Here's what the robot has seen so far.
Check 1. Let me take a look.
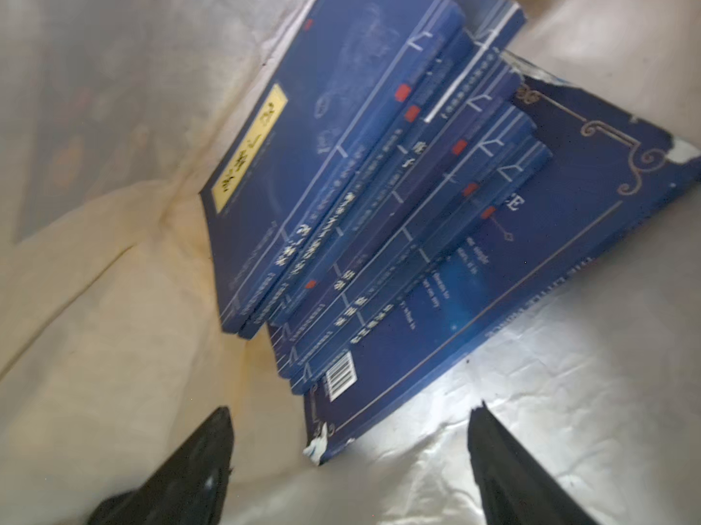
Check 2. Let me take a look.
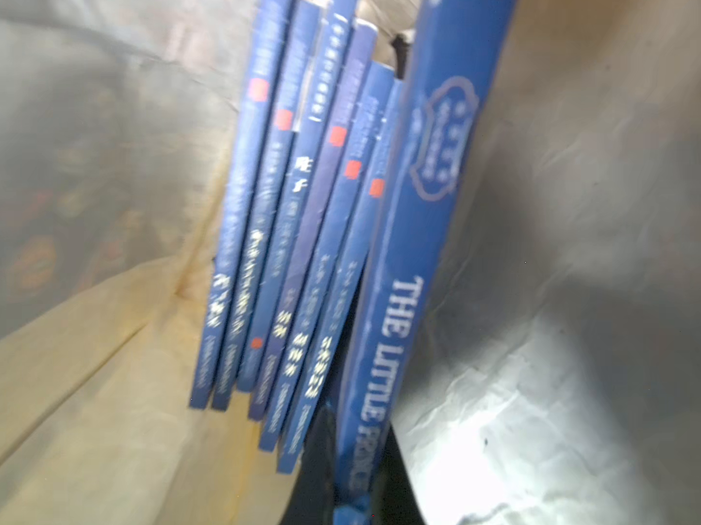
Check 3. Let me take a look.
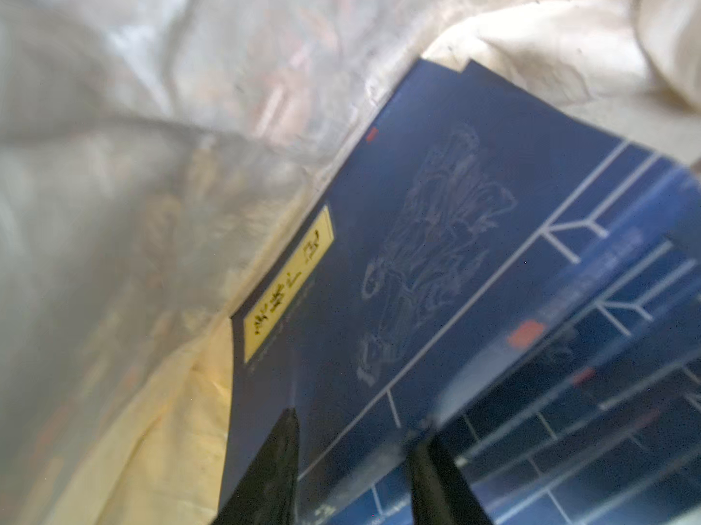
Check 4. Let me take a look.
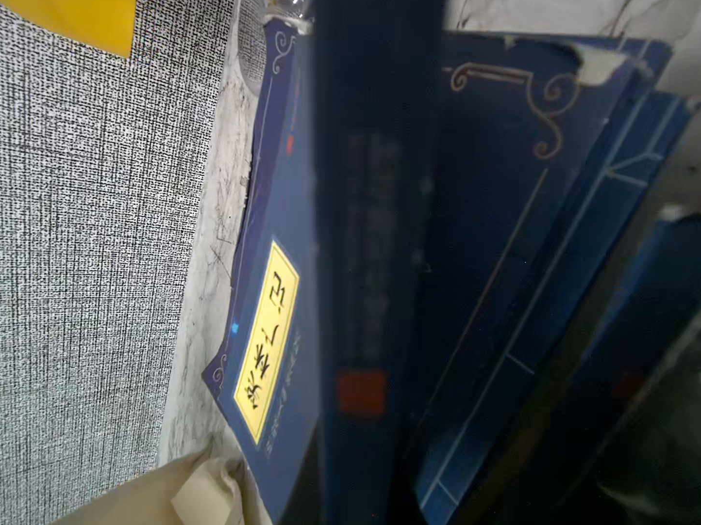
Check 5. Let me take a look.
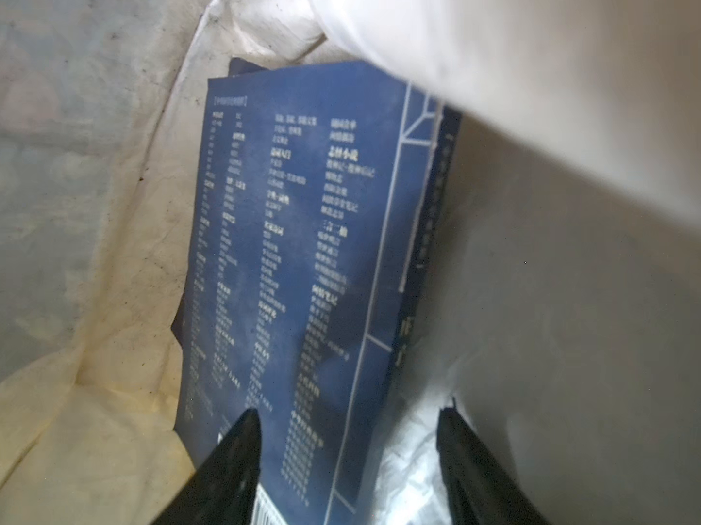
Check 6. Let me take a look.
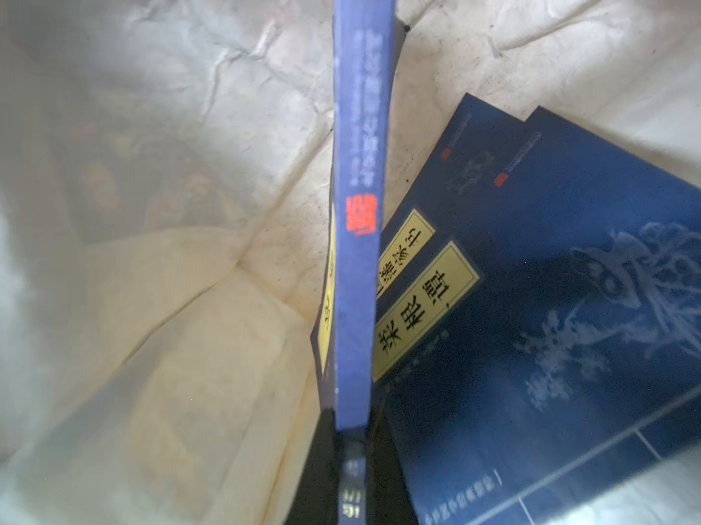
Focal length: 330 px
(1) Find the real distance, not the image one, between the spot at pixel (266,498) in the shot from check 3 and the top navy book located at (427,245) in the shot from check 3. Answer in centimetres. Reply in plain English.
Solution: Looks like 6.7cm.
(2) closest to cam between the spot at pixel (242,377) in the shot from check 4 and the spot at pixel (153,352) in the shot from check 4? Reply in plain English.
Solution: The spot at pixel (242,377) in the shot from check 4 is nearer.
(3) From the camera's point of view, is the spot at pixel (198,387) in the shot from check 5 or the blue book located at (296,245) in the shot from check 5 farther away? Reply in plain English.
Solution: The spot at pixel (198,387) in the shot from check 5 is the more distant one.
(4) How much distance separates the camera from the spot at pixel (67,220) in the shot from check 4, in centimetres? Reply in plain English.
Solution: Somewhere near 42.5cm.
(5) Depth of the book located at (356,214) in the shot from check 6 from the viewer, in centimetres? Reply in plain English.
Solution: About 6.5cm.
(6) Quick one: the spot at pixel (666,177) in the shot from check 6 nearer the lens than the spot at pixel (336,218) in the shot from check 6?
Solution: nope
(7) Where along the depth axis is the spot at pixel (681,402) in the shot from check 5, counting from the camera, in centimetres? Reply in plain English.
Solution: It's roughly 6.9cm from the lens.
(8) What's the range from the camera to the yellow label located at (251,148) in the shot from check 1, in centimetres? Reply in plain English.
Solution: 22.5cm, roughly.
